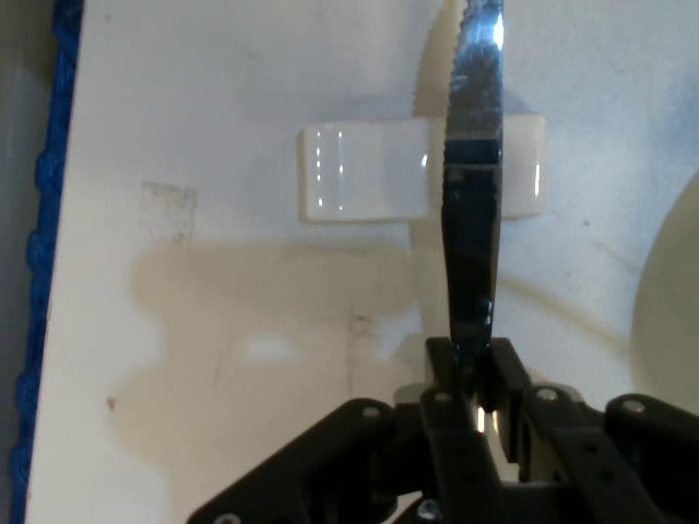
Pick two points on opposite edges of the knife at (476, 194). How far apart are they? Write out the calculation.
Actual size ≈ 1.4 cm
Endpoints: (442, 193), (501, 196)
Apparent size = √((501 − 442)² + (196 − 193)²) = 59 px
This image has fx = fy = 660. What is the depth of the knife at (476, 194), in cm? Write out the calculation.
Depth = focal length × actual size / apparent size = 660 × 1.4 / 59 = 15.7 cm
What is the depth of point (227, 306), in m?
0.225
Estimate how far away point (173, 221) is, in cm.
22.5
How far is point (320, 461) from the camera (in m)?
0.116
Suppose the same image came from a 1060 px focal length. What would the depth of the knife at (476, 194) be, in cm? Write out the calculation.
Depth = focal length × actual size / apparent size = 1060 × 1.4 / 59 = 25.2 cm
